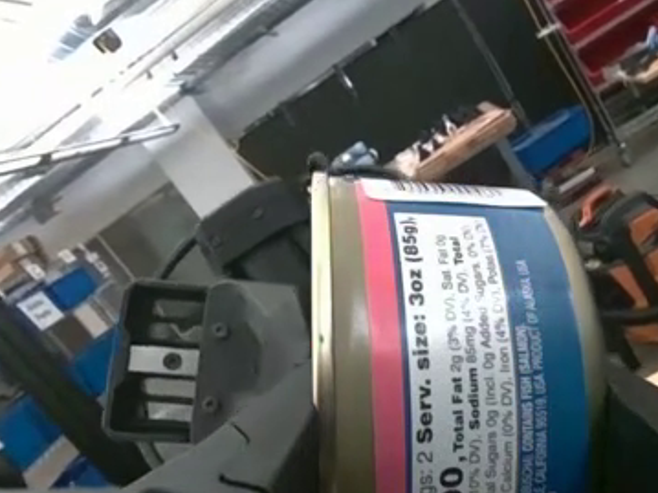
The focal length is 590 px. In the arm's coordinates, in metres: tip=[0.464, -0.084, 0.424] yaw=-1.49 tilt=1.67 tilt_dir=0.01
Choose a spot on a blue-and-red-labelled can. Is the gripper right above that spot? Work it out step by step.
Blue-and-red-labelled can: at (459, 343)
Where the gripper would land: (471, 375)
Offset right in the image ≈ 0.004 m
Offset up in the image ≈ -0.022 m (measured parallel to the ground, though from here the point appears above the landing spot)
Image right, in the arm's axes = (cos(yaw), sin(yaw)) = (cos(-1.49), sin(-1.49)) = (0.081, -0.997)
Image up, in the arm's axes = (-sin(yaw), cos(yaw)) = (0.997, 0.081)
Move = offset right · image right + offset up · image up = 0.004 · (0.081, -0.997) + (-0.022) · (0.997, 0.081) = (-0.022, -0.006) m
Goal = tip + move = (0.464, -0.084) + (-0.022, -0.006) = (0.442, -0.090) m
Length of the move = √((-0.022)² + (-0.006)²) = 0.023 m
Lined up (within 0.02 m)? 0.023 ≥ 0.02, so no
